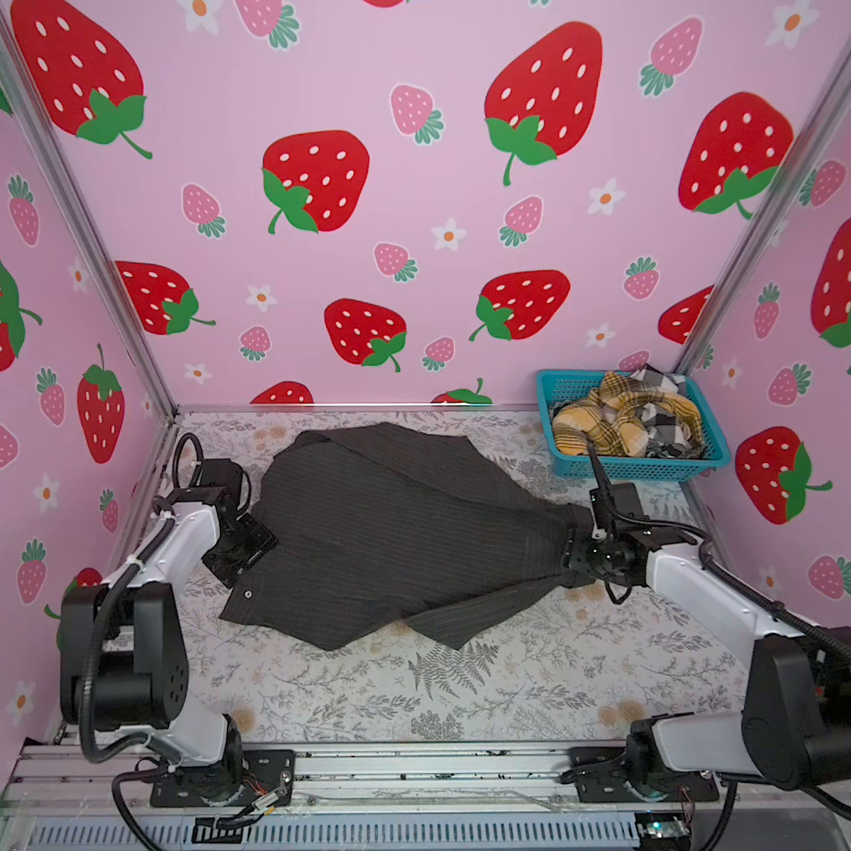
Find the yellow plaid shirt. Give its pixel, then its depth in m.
(608, 420), 1.081 m
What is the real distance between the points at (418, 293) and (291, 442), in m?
0.425
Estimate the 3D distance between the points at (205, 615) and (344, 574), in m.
0.254
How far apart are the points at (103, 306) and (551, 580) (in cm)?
99.1
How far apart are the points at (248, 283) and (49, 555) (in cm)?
60.4
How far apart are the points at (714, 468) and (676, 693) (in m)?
0.482
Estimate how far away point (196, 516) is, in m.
0.619
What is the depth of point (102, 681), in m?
0.461
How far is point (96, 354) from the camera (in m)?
0.992
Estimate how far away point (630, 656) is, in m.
0.868
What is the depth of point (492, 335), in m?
1.121
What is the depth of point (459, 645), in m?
0.865
